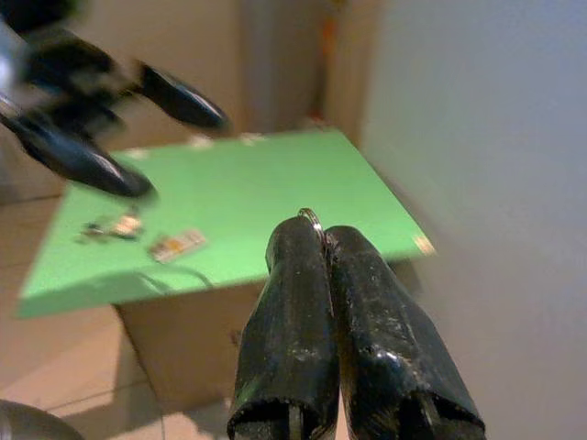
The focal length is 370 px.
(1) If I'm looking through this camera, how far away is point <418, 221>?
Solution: The camera sees point <418, 221> at a depth of 0.701 metres.
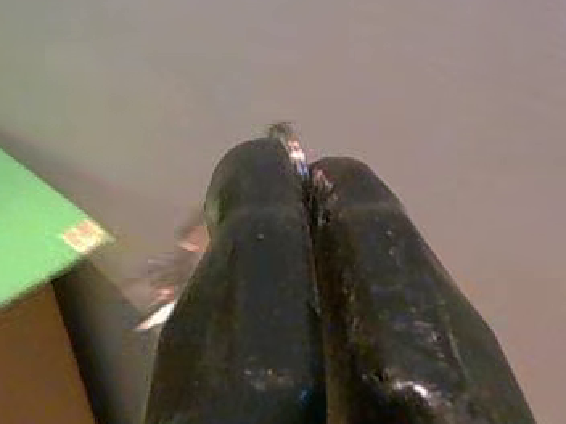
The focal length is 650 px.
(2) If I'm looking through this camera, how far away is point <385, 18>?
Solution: The camera sees point <385, 18> at a depth of 0.283 metres.
